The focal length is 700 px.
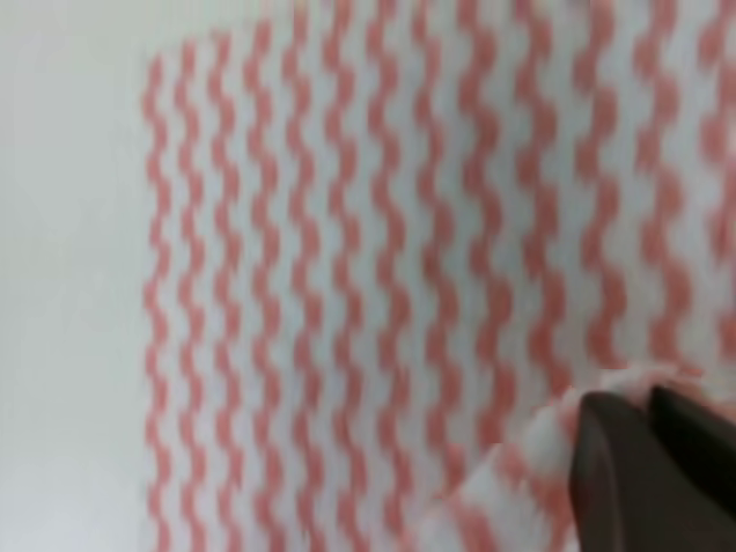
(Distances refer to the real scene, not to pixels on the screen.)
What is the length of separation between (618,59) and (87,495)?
0.215m

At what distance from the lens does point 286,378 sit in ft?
0.667

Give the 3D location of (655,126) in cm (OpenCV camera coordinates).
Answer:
(6.7, -3.5, 16.8)

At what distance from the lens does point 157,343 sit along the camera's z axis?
8.95 inches

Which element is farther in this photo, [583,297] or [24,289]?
[24,289]

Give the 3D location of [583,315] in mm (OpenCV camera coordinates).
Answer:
(52, 9, 170)

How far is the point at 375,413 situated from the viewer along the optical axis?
19.0 cm

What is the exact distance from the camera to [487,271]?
180 mm

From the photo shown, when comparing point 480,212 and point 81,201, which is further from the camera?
point 81,201

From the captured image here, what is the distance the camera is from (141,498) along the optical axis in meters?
0.227

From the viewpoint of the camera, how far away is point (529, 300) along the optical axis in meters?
0.175

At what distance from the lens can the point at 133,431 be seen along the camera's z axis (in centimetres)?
23.3

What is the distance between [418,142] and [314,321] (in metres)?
0.058

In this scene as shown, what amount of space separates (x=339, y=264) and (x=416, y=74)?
56mm

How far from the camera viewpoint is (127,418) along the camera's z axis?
23.6cm

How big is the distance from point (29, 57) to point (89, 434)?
14.7 centimetres

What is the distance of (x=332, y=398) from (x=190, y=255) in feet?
0.223

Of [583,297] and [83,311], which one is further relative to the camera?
[83,311]

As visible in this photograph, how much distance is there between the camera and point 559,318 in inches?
6.76

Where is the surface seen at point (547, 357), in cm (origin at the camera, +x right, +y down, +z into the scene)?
(4.4, 2.0, 17.2)

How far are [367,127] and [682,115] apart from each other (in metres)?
0.080
